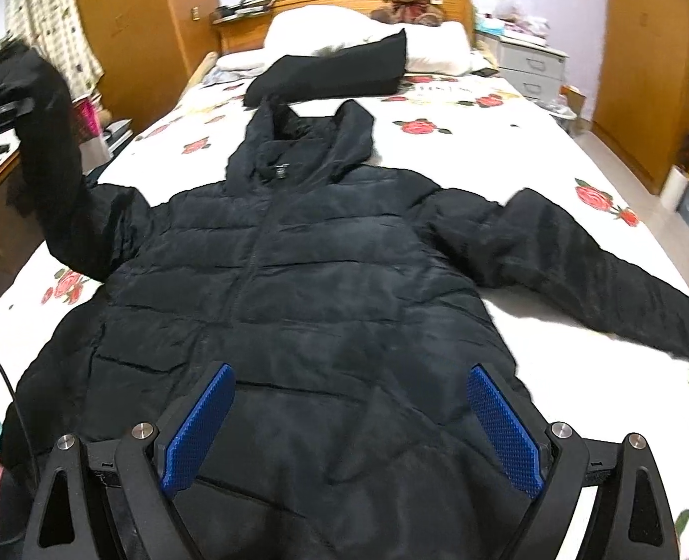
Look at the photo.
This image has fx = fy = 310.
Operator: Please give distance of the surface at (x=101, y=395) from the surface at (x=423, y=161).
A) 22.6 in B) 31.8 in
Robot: A) 22.6 in
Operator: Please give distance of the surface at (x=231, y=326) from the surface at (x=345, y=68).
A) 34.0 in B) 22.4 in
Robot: A) 34.0 in
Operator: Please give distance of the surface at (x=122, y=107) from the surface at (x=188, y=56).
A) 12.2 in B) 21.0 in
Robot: B) 21.0 in
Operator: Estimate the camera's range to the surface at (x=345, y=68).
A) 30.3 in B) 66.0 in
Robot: A) 30.3 in
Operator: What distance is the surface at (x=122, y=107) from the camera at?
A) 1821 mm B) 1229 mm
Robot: B) 1229 mm
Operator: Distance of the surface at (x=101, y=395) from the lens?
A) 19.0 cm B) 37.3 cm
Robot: A) 19.0 cm
